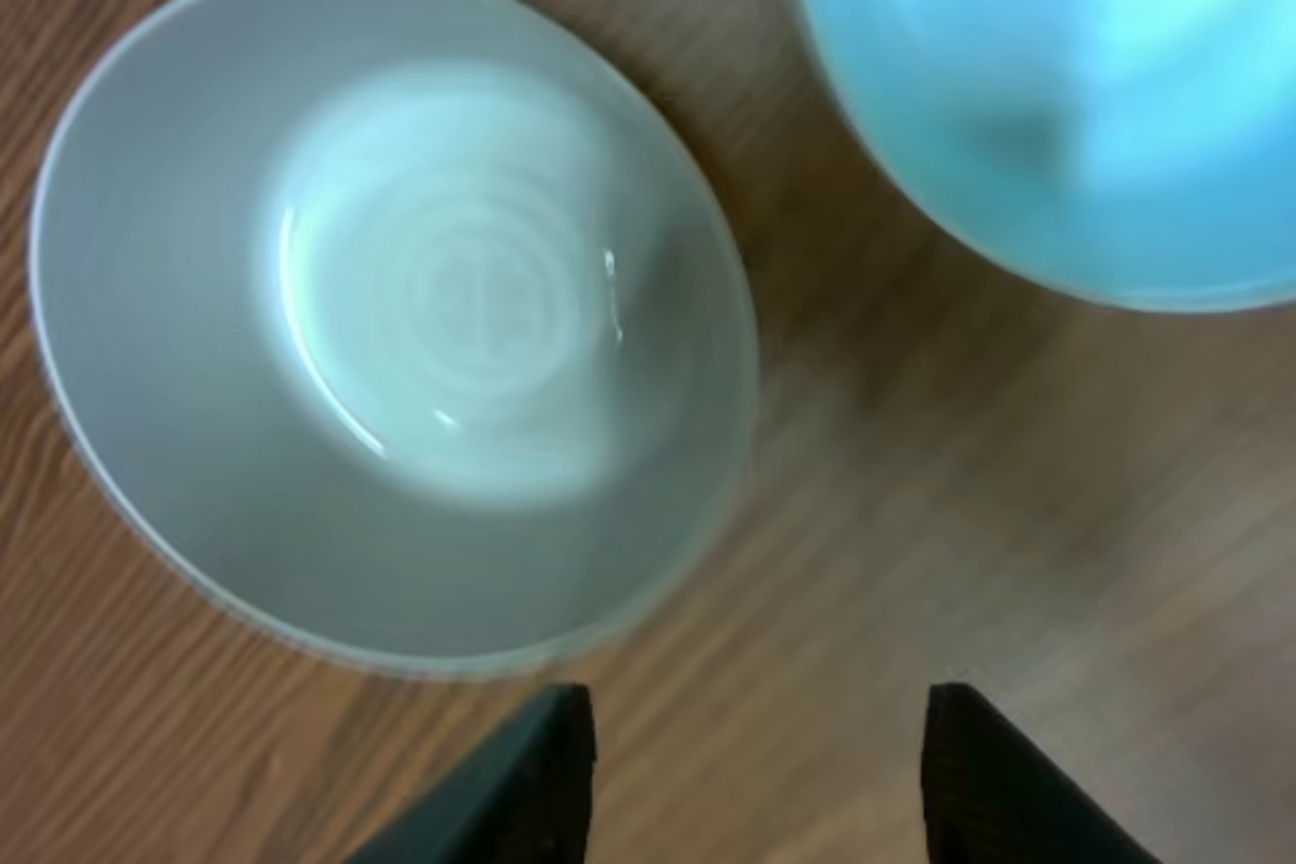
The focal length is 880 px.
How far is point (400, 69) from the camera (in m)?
0.167
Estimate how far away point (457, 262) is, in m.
0.182
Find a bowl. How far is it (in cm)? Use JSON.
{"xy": [398, 321], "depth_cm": 18.8}
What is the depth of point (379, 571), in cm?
18.2
